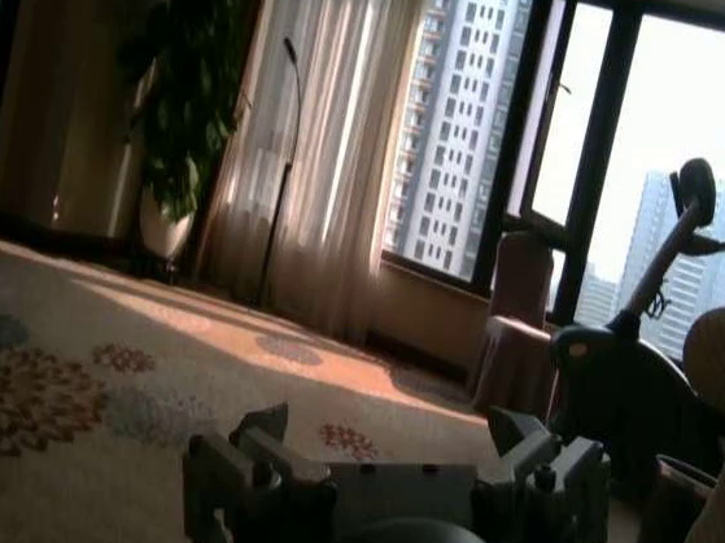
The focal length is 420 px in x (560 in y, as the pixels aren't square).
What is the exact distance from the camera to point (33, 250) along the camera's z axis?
2.29 m

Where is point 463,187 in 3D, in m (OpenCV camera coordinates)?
(0.742, -0.468, 3.107)

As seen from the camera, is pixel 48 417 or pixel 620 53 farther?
pixel 620 53

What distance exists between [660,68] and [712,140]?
0.50 m

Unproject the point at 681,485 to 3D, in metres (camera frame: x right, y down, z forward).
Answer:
(1.011, 0.509, 1.312)

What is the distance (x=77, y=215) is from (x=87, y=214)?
0.07 m

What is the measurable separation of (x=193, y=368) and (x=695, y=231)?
2302mm

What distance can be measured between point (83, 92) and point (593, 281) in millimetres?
3371

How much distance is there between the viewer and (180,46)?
2.46 m

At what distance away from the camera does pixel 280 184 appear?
3.04m

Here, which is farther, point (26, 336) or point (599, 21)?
point (599, 21)

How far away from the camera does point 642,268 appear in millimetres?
2830

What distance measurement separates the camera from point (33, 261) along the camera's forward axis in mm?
2126

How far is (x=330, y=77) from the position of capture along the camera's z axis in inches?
122.89

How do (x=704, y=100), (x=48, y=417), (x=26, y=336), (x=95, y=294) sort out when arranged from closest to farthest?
(x=48, y=417) → (x=26, y=336) → (x=95, y=294) → (x=704, y=100)

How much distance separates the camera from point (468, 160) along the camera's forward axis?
310.3 cm

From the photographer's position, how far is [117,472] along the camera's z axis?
91.0 centimetres

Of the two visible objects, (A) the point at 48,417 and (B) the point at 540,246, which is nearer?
(A) the point at 48,417

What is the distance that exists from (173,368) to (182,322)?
1.853 feet

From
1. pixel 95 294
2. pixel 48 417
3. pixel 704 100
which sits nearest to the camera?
pixel 48 417

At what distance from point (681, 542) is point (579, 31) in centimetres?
257.0

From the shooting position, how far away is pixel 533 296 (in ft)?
9.17

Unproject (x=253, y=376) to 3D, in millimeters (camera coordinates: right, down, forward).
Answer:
(-445, 320, 1711)
